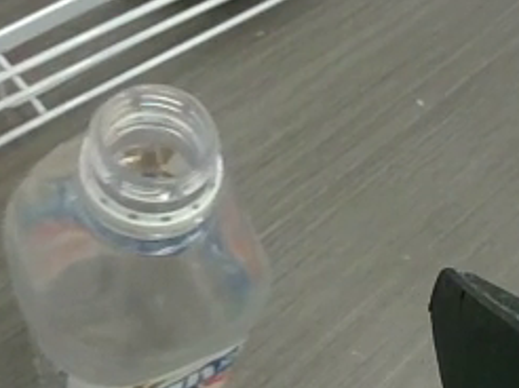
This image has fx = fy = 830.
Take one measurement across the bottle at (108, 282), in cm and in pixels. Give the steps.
Real size ≈ 6.1 cm
Edges: (19, 306), (258, 242)
Size in the image = √((258 − 19)² + (306 − 242)²) = 247 px
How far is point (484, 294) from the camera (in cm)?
12.6
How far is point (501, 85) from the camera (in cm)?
44.5
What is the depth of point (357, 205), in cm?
39.5
